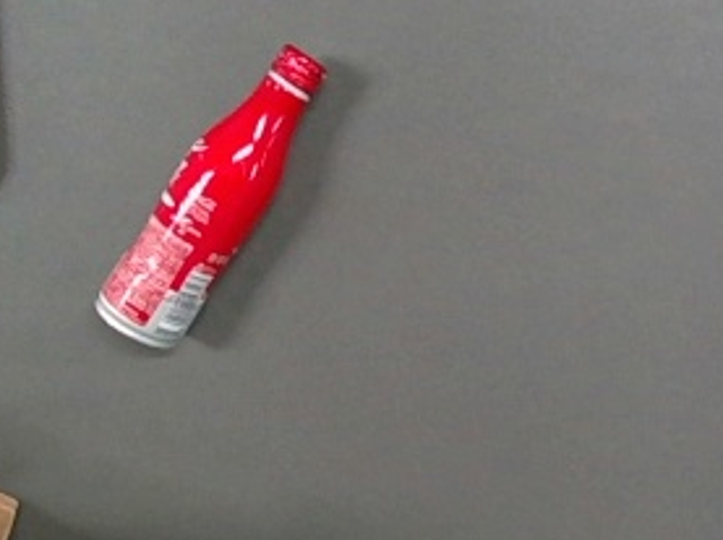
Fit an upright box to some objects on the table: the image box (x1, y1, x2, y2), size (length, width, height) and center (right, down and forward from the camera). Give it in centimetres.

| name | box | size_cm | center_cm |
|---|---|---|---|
| red bottle | [97, 44, 326, 350] | [18.5, 5.0, 4.7] | [-7.7, -4.1, 59.2] |

